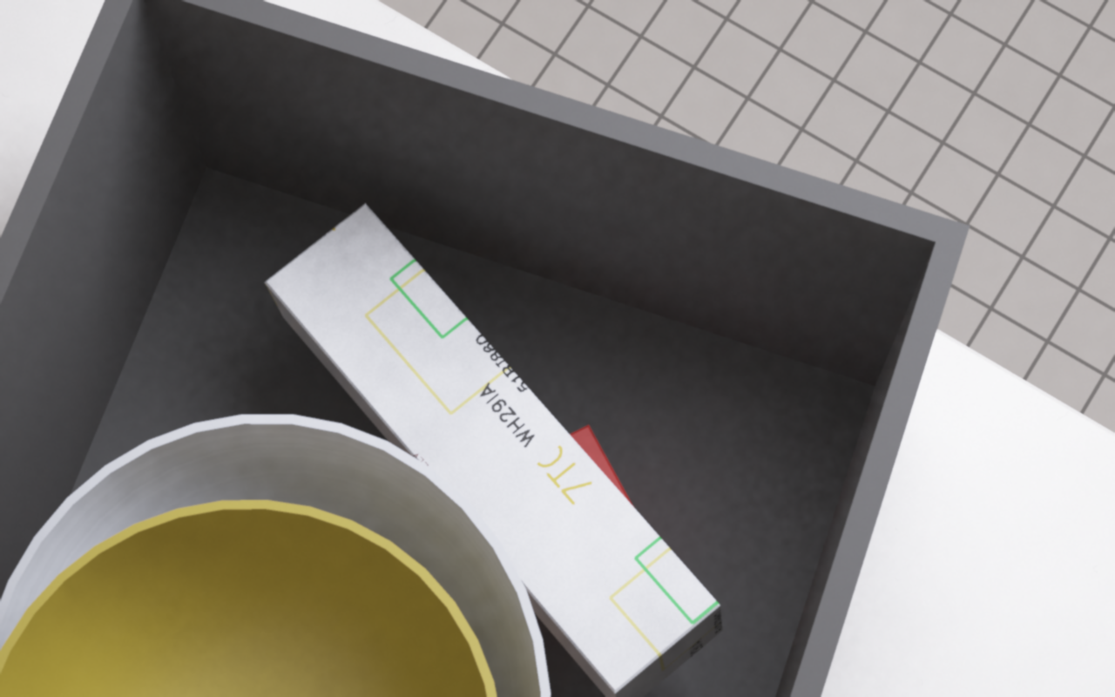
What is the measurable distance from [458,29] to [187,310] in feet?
3.15

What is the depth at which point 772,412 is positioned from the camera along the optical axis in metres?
0.97

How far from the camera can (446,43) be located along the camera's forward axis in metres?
1.02

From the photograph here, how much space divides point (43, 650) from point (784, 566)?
29.7 cm

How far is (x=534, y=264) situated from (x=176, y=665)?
231 mm

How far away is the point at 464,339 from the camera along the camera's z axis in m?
0.89

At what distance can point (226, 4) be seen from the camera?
0.84m

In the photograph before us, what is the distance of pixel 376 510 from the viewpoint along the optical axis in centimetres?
83.2

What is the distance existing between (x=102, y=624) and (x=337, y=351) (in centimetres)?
14.0

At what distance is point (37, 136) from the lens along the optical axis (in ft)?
3.31

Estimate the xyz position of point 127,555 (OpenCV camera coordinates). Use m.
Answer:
(-0.139, 0.067, 0.801)

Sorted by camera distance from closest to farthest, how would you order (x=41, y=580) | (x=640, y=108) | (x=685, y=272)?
(x=41, y=580)
(x=685, y=272)
(x=640, y=108)

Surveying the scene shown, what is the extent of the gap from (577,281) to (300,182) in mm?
116

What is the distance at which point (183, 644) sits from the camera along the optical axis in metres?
0.83

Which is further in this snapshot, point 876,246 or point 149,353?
point 149,353

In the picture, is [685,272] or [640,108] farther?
[640,108]

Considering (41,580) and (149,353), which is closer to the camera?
(41,580)

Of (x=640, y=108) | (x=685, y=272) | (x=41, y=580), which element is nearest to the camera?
(x=41, y=580)

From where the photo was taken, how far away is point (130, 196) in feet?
2.99

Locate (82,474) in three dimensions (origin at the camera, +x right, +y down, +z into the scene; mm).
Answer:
(-185, 49, 964)

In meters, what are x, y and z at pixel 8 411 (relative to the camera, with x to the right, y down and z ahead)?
(-0.189, 0.022, 0.853)

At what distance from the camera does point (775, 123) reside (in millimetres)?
1889

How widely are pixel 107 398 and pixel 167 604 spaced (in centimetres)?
16.4
